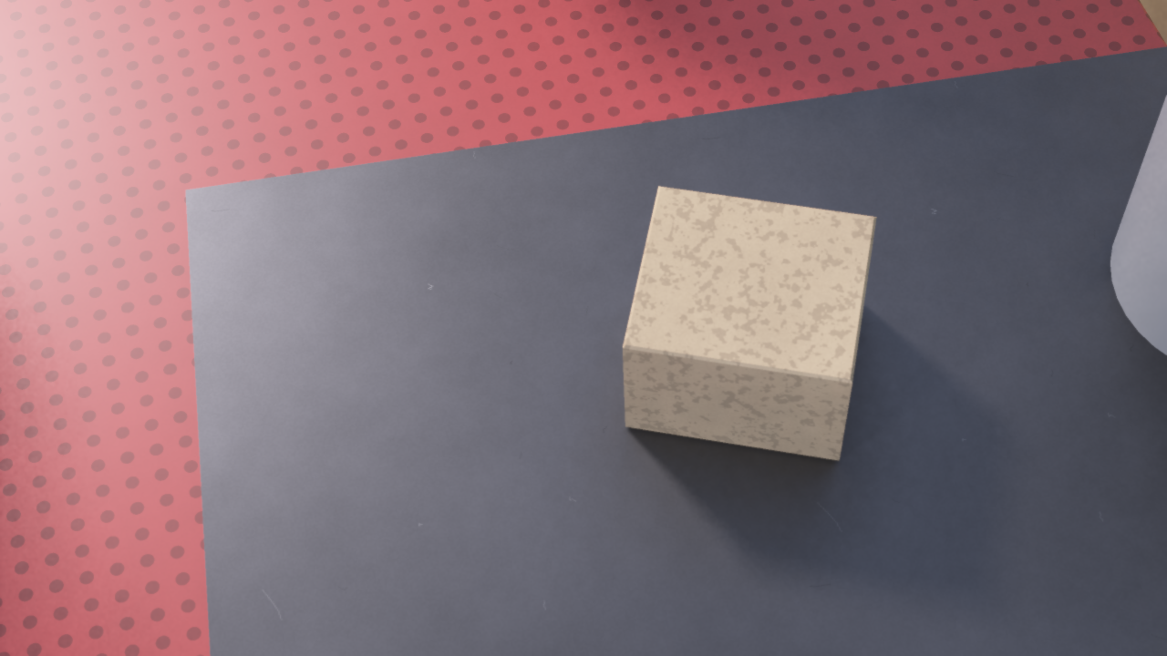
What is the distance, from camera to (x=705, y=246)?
55.7 cm

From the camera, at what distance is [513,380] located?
1.941 ft

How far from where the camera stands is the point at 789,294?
547mm

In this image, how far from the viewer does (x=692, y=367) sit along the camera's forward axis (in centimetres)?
54.2

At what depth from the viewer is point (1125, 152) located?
2.066ft

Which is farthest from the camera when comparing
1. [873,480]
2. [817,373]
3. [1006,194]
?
[1006,194]

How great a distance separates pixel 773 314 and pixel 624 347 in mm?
44

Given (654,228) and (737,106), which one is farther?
(737,106)

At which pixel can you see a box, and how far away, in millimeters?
(747,322), 543 millimeters

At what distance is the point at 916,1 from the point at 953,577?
0.225 m

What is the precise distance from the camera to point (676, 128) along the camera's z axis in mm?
642

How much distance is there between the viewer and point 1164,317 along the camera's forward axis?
1.890ft

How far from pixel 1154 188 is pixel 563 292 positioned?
18.5 centimetres

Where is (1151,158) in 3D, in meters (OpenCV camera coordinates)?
(0.168, -0.050, 0.555)

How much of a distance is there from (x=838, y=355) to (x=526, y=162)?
0.494ft

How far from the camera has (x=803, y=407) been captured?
549 mm

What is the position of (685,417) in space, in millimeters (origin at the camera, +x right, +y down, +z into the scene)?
(31, 27, 568)

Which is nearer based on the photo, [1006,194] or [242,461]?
[242,461]
